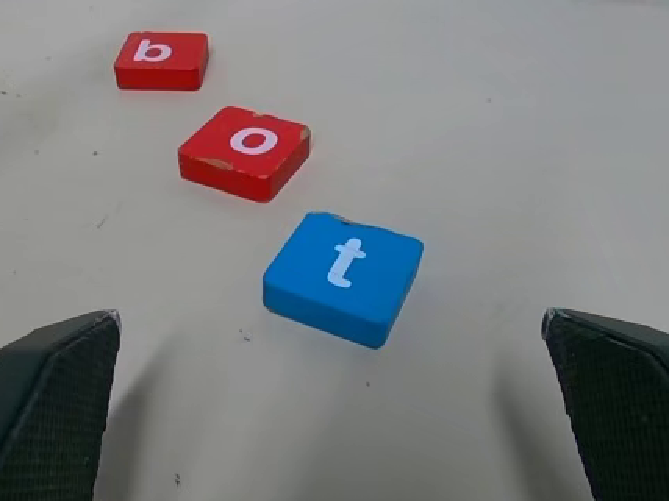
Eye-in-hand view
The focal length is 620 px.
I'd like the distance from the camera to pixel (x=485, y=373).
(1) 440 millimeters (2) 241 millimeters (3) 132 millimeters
3

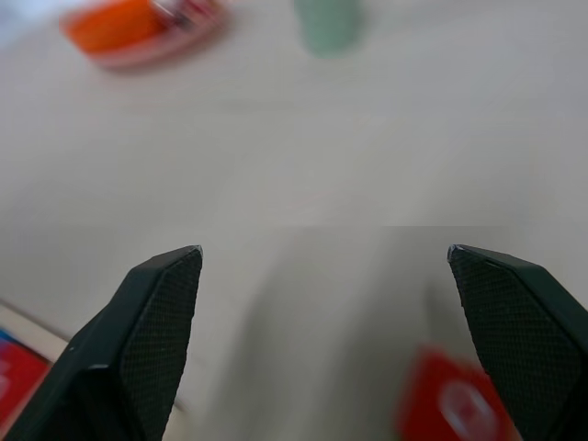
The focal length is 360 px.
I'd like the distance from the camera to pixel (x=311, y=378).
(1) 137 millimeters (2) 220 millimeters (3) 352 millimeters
1

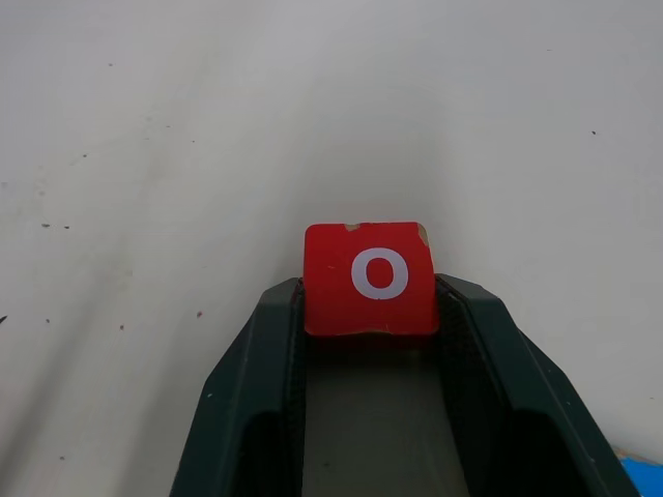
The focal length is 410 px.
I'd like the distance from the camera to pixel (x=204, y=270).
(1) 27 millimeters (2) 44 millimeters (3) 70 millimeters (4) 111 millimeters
4

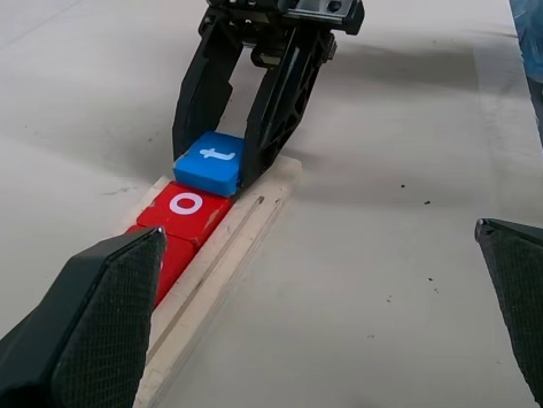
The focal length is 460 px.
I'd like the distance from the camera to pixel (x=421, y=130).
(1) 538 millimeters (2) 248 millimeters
2

